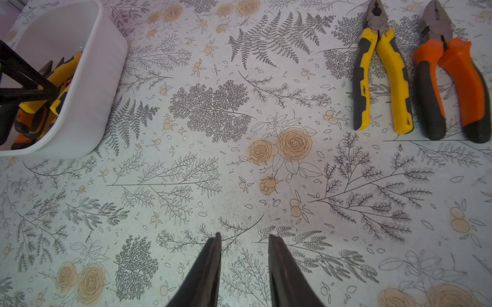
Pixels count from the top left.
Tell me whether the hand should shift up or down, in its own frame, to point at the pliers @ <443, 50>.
It's up in the gripper's frame.
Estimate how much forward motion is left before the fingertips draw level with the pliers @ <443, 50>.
About 15.2 centimetres.
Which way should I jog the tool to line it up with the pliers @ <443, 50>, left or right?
Should be right.
